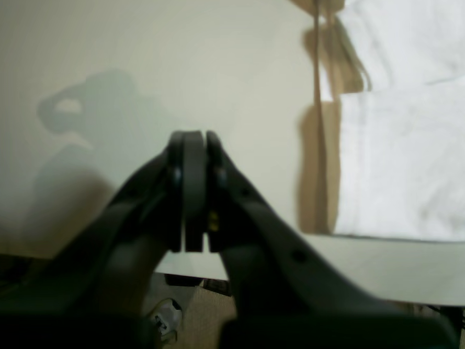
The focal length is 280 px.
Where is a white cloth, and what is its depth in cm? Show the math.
Pixel: (431, 136)
Opposite edges: (424, 86), (424, 239)
Size in pixels = 239 − 86 = 153 px
True size ≈ 9.0 cm
Distance from the camera = focal length × true size / size in pixels = 280 × 9.0 / 153 = 16.5 cm
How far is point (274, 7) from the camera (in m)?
0.195
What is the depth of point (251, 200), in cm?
8.4
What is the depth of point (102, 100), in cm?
23.8
